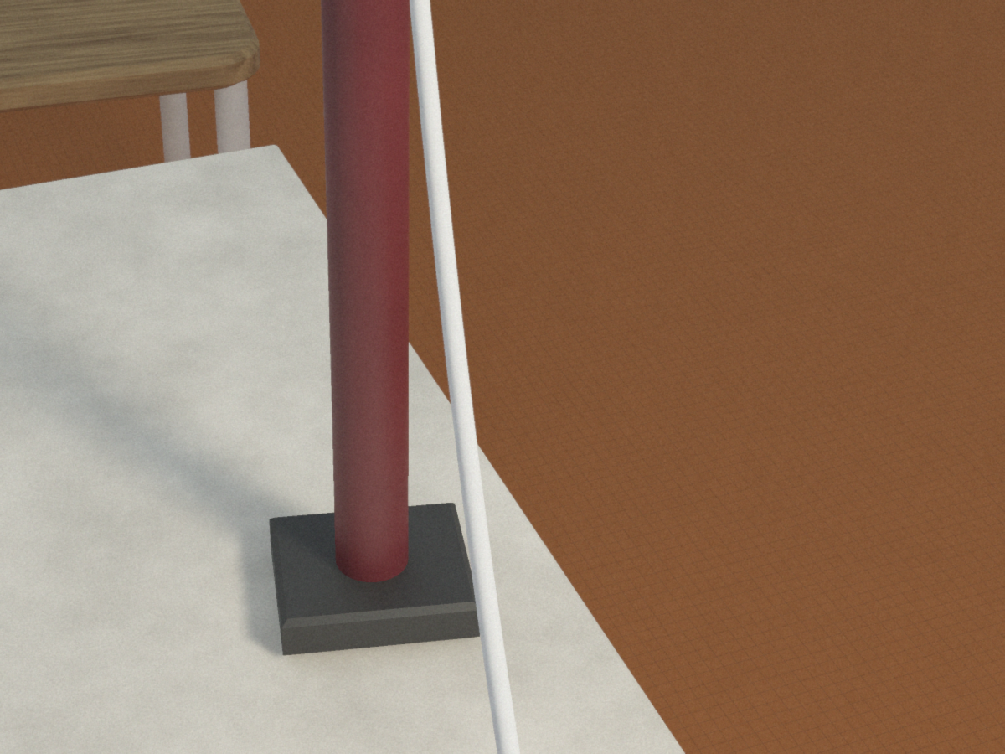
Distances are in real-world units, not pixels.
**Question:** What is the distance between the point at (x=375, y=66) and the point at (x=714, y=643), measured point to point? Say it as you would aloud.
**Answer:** One hundred twenty-six centimetres

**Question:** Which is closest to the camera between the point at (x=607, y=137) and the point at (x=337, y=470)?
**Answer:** The point at (x=337, y=470)

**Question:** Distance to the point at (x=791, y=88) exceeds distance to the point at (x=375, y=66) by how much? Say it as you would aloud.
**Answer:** Two hundred eleven centimetres

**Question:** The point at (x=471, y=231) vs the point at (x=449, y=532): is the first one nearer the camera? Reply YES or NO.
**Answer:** NO

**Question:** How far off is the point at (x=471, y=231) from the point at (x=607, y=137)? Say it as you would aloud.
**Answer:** Thirty centimetres

